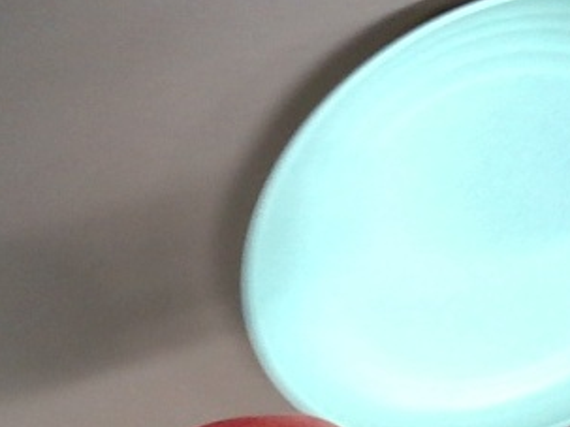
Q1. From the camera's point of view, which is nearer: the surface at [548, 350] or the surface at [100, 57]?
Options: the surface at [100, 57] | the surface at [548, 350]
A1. the surface at [100, 57]

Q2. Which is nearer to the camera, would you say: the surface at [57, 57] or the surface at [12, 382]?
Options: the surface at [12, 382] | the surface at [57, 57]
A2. the surface at [57, 57]

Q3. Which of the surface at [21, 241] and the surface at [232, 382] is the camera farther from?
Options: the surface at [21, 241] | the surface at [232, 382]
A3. the surface at [232, 382]

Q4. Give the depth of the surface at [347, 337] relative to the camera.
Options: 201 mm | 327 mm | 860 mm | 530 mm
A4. 327 mm

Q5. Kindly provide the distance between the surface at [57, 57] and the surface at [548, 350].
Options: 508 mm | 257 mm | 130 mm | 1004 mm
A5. 257 mm

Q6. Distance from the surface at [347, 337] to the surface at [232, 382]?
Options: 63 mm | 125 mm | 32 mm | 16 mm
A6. 63 mm

